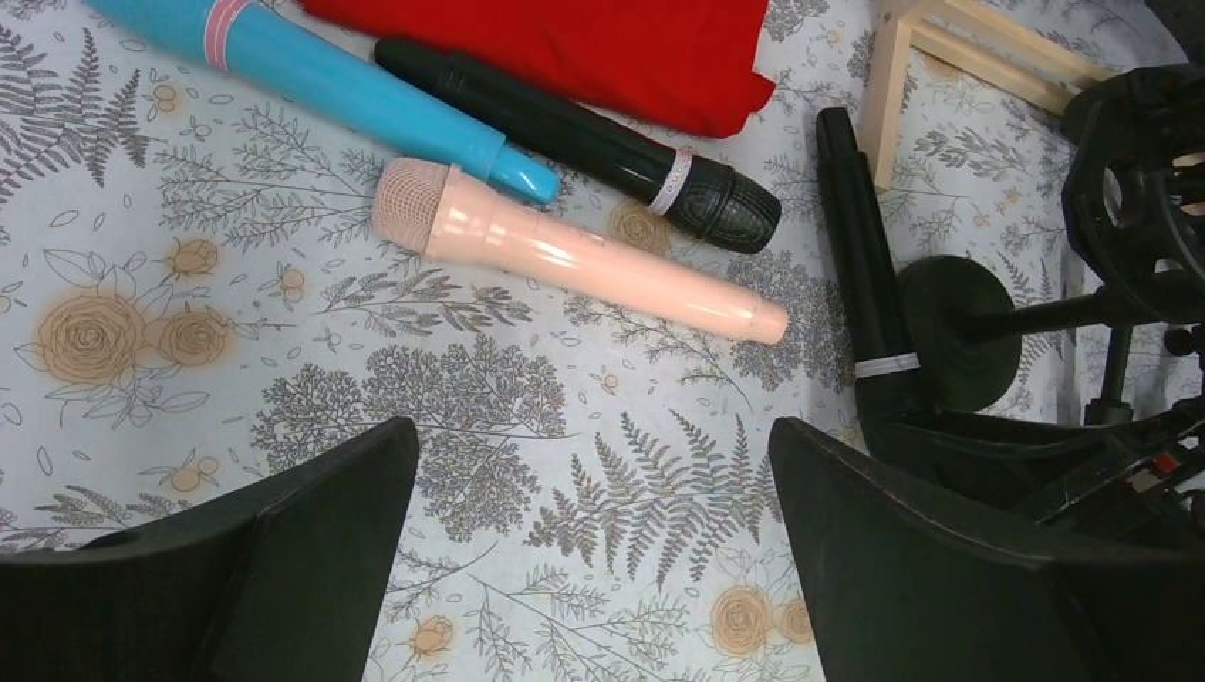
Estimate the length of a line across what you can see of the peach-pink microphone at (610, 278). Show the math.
True span ≈ 22.8 cm
Endpoints: (378, 185), (772, 343)
Apparent span = √((772 - 378)² + (343 - 185)²) = 424 px
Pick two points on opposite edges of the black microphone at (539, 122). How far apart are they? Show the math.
True span ≈ 23.2 cm
Endpoints: (376, 48), (774, 230)
Apparent span = √((774 - 376)² + (230 - 48)²) = 438 px
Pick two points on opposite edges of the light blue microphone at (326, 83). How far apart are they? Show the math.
True span ≈ 3.2 cm
Endpoints: (315, 109), (341, 49)
Apparent span = √((341 - 315)² + (109 - 49)²) = 65 px
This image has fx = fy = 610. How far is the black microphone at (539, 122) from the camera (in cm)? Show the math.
Depth = focal length × true span / apparent span = 610 × 23.2 / 438 = 32.3 cm
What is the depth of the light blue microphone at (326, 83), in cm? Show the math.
Depth = focal length × true span / apparent span = 610 × 3.2 / 65 = 30.0 cm
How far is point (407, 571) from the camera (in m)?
0.305
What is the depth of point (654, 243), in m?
0.365
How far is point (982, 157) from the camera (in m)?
0.451
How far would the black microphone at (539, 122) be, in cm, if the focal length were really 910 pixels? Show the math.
Depth = focal length × true span / apparent span = 910 × 23.2 / 438 = 48.2 cm
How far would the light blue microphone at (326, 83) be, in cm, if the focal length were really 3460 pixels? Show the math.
Depth = focal length × true span / apparent span = 3460 × 3.2 / 65 = 170.3 cm
